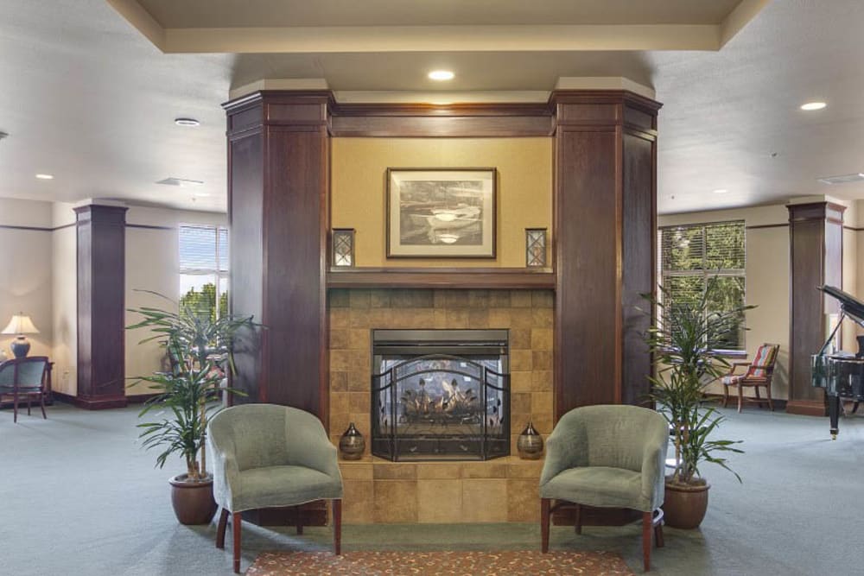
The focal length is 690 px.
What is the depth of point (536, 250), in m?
4.523
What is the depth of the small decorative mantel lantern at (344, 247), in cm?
450.8
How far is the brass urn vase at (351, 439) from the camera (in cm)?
437.1
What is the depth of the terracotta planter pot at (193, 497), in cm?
428.1
